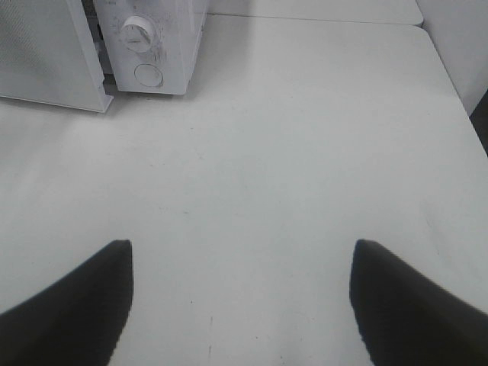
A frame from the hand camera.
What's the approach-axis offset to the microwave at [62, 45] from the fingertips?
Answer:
37.3 cm
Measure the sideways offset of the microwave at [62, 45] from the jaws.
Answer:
20.4 cm to the left
